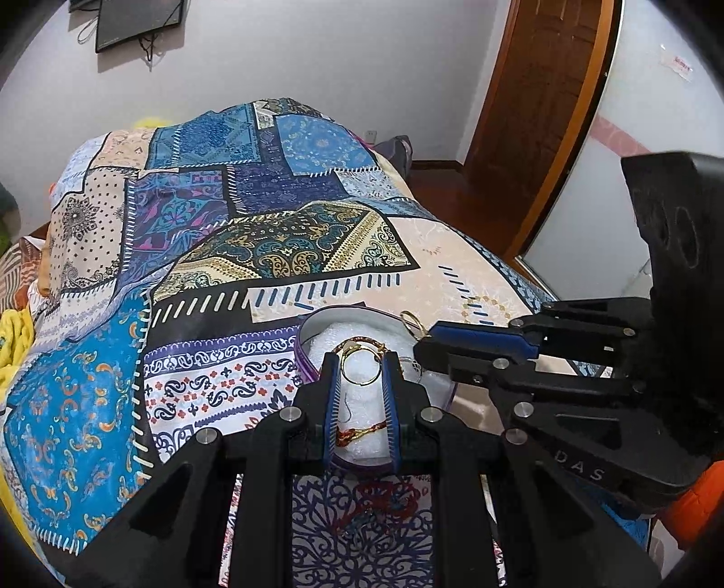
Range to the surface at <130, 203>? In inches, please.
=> 13.2 inches
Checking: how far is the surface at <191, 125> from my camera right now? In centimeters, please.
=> 46.0 centimeters
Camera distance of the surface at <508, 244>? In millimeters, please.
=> 1443 millimeters
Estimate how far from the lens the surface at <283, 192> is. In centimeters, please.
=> 45.6 centimeters
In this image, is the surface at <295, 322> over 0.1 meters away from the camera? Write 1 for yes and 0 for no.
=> 1
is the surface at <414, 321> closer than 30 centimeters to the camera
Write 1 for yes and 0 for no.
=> 1
